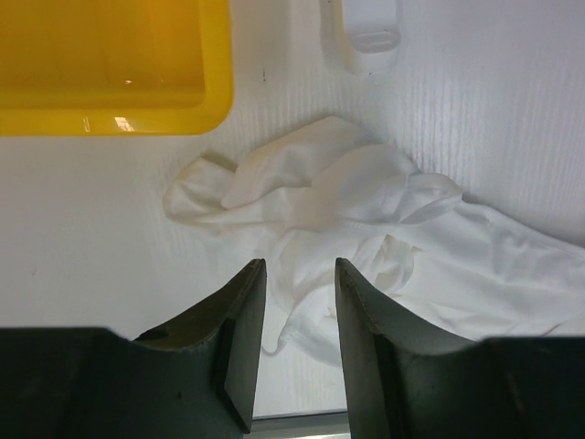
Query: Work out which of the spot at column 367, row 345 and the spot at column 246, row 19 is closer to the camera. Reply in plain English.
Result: The spot at column 367, row 345 sits closer.
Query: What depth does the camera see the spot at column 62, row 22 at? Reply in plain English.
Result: It's about 7.5 inches away.
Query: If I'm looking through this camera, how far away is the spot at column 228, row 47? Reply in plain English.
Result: 5.8 inches, roughly.
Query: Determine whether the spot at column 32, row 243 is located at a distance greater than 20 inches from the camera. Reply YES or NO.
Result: NO.
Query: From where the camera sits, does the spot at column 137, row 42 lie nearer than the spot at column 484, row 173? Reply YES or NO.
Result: YES.
